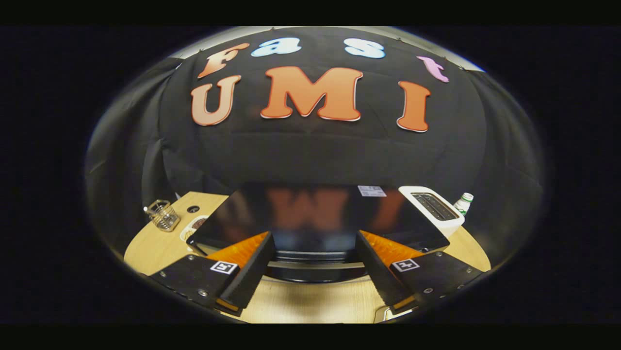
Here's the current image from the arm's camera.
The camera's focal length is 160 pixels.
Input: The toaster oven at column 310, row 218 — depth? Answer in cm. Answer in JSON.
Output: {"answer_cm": 21.9}
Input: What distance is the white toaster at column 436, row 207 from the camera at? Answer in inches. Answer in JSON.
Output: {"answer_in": 12.8}
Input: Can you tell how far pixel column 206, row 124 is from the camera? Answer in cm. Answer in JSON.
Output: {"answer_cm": 51.8}
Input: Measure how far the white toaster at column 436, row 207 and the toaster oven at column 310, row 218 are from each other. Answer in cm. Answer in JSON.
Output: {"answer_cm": 34.6}
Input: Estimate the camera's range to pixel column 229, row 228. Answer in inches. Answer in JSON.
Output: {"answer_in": 7.0}
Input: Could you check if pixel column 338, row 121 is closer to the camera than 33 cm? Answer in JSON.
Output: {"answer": false}
